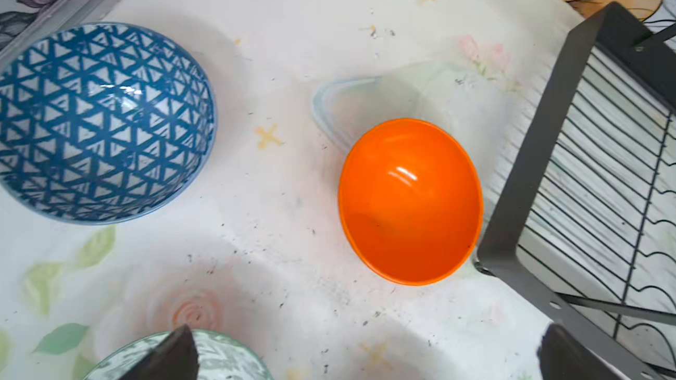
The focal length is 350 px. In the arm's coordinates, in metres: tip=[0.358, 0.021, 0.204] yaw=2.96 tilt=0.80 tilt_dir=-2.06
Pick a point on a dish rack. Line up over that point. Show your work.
Dish rack: at (662, 232)
Where the gripper would land: (293, 292)
Offset right in the image ≈ 0.377 m
Offset up in the image ≈ 0.044 m
Image right, in the arm's axes = (cos(yaw), sin(yaw)) = (cos(2.96), sin(2.96)) = (-0.984, 0.181)
Image up, in the arm's axes = (-sin(yaw), cos(yaw)) = (-0.181, -0.984)
Move = offset right * image right + offset up * image up = 0.377 * (-0.984, 0.181) + 0.044 * (-0.181, -0.984) = (-0.379, 0.025) m
Target = tip + move = (0.358, 0.021) + (-0.379, 0.025) = (-0.021, 0.046) m
Distance to move = sqrt((-0.379)^2 + 0.025^2) = 0.380 m
Lined up to begin with (within 0.02 m)? 0.380 >= 0.02, so no
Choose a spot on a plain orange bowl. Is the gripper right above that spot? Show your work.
Plain orange bowl: at (409, 187)
Where the gripper would land: (293, 292)
Offset right in the image ≈ 0.091 m
Offset up in the image ≈ 0.077 m
Image right, in the arm's axes = (cos(yaw), sin(yaw)) = (cos(2.96), sin(2.96)) = (-0.984, 0.181)
Image up, in the arm's axes = (-sin(yaw), cos(yaw)) = (-0.181, -0.984)
Move = offset right * image right + offset up * image up = 0.091 * (-0.984, 0.181) + 0.077 * (-0.181, -0.984) = (-0.103, -0.059) m
Target = tip + move = (0.358, 0.021) + (-0.103, -0.059) = (0.255, -0.038) m
Distance to move = sqrt((-0.103)^2 + (-0.059)^2) = 0.119 m
Lined up (within 0.02 m)? 0.119 >= 0.02, so no
